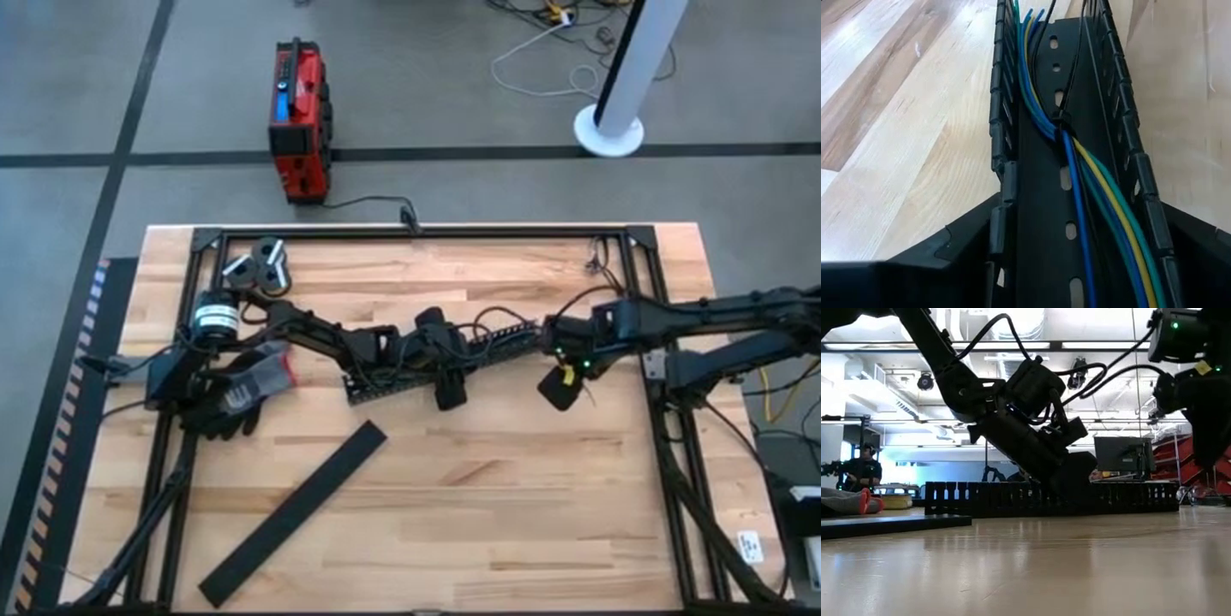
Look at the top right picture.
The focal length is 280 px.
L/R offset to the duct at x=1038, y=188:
1.4 cm to the left
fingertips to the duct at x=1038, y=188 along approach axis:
1.4 cm
